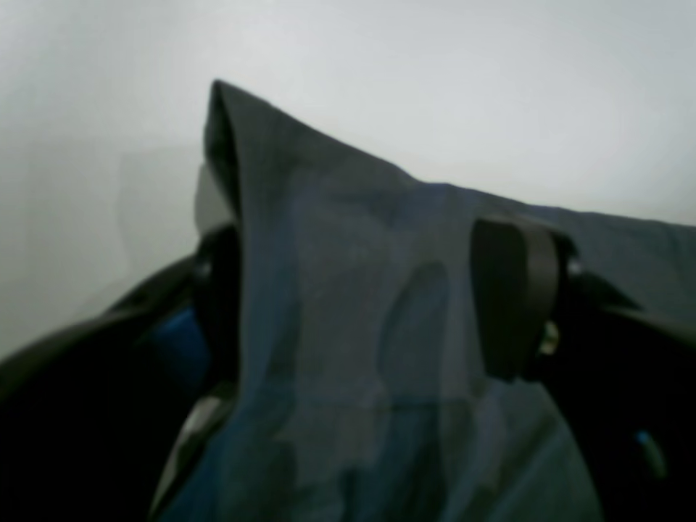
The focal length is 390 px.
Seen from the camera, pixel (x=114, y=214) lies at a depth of 0.11 metres.
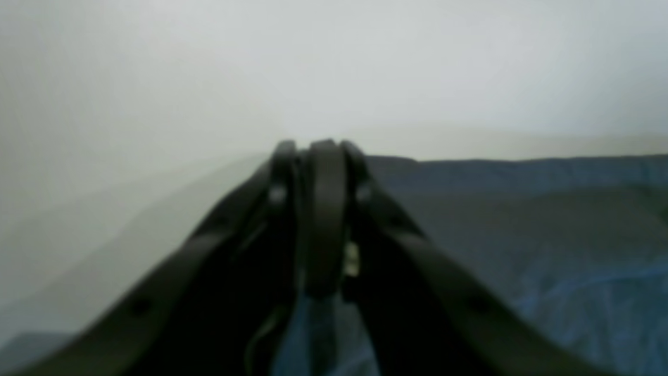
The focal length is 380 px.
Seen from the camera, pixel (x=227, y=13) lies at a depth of 0.11 metres.
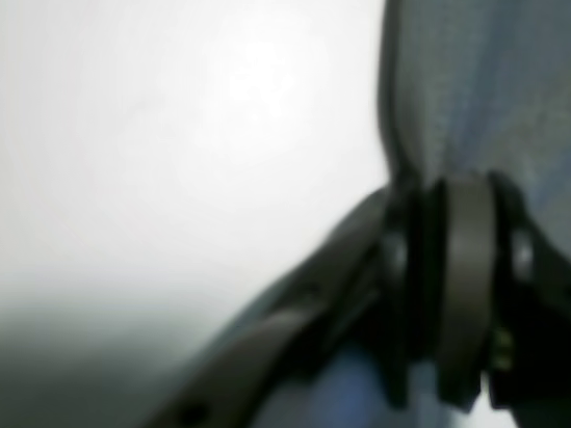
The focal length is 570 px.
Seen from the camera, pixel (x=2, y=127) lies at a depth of 0.13 metres.
